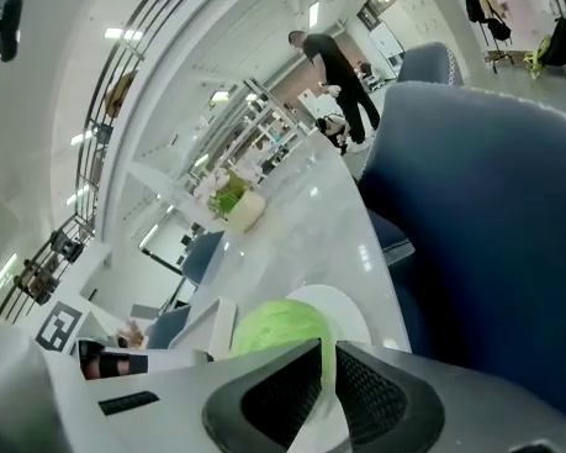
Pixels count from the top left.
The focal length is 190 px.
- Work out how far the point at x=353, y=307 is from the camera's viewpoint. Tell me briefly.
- About 14.4 centimeters from the camera.
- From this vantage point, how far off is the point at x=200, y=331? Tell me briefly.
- Close to 38.5 centimeters.
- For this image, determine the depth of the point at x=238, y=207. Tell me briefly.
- Close to 57.2 centimeters.
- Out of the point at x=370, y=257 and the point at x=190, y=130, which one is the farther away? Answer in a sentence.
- That's the point at x=190, y=130.
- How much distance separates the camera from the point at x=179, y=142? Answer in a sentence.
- It's 249.3 centimeters away.
